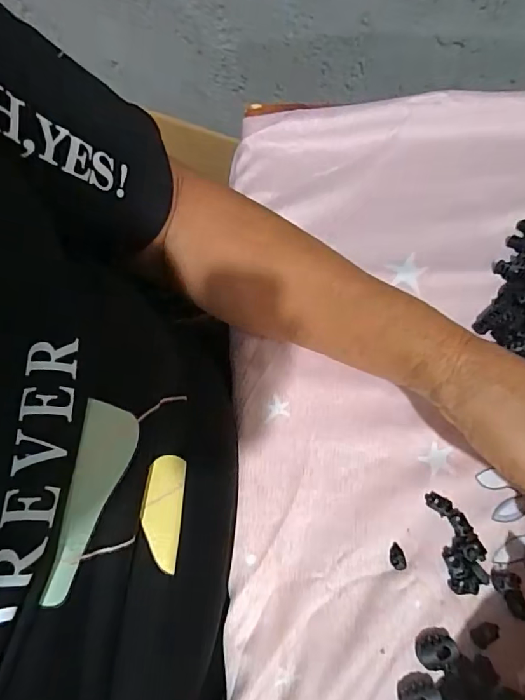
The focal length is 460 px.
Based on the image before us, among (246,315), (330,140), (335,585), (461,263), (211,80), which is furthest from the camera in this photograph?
(211,80)

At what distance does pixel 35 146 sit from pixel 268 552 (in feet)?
0.809

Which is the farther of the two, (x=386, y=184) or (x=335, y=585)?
(x=386, y=184)

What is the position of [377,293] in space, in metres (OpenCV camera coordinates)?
(0.067, -0.030, 0.263)

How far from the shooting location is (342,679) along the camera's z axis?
24.7 centimetres

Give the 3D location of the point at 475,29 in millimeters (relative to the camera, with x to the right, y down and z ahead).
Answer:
(313, -460, 682)

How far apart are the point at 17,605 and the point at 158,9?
825 millimetres

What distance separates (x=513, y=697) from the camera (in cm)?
24.3

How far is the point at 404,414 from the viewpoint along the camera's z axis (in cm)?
31.4

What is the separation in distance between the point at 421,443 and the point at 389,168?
24.1 cm

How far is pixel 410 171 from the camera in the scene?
0.403 m

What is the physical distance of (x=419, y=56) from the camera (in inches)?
28.68

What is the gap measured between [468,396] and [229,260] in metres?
0.163

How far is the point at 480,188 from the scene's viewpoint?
390 mm

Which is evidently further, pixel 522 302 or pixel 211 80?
pixel 211 80

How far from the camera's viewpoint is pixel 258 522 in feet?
0.932

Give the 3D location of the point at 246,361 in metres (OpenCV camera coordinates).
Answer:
(-0.010, 0.011, 0.327)

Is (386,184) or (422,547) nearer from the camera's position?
(422,547)

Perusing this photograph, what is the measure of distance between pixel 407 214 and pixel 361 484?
230 mm

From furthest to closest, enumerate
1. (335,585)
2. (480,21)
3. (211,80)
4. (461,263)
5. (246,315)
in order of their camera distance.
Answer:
(211,80) → (480,21) → (461,263) → (246,315) → (335,585)

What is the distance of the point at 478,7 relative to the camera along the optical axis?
65.7 cm

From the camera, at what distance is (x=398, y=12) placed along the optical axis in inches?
26.67
